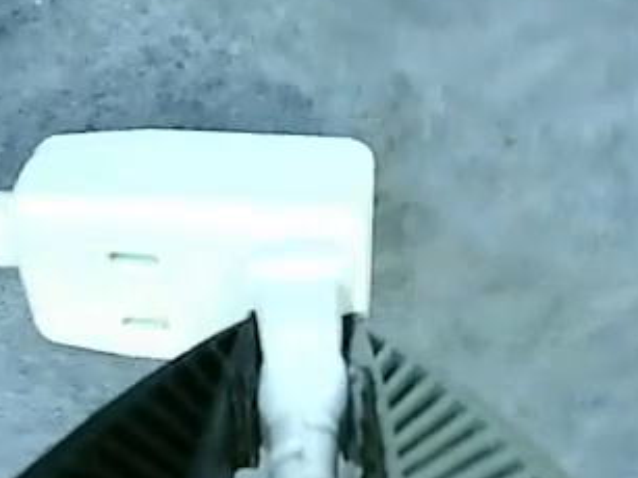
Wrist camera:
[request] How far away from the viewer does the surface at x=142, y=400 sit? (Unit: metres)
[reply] 0.112 m
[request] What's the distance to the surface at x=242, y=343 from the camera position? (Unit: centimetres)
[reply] 12.5 cm
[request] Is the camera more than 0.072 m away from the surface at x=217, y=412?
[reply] yes
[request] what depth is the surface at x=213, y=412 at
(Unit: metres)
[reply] 0.112 m
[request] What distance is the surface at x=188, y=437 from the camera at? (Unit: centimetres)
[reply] 10.8 cm
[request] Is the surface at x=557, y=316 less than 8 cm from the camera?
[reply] no
